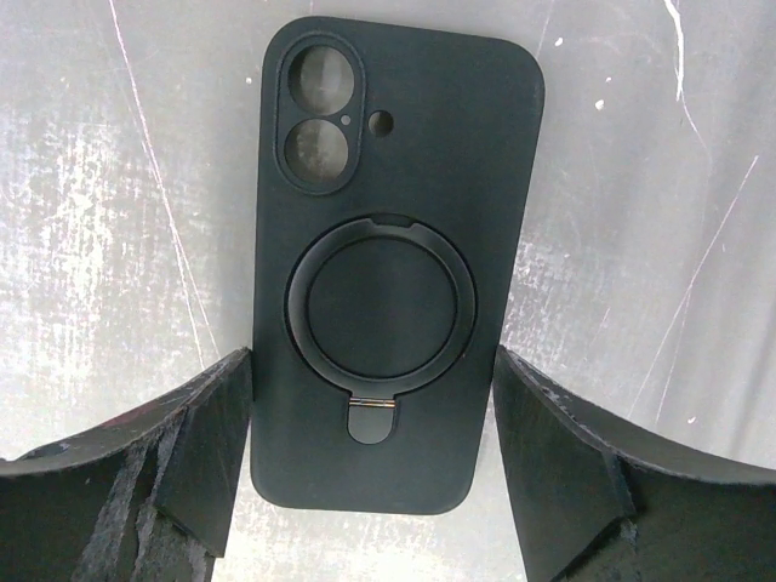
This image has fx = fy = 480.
Input: Estimate the actual length of the black phone case at pixel column 386, row 260. Report lengths in inches.
Output: 5.8 inches
Input: In the real world, how wide is the black phone case at pixel column 386, row 260 in inches?
Output: 2.9 inches
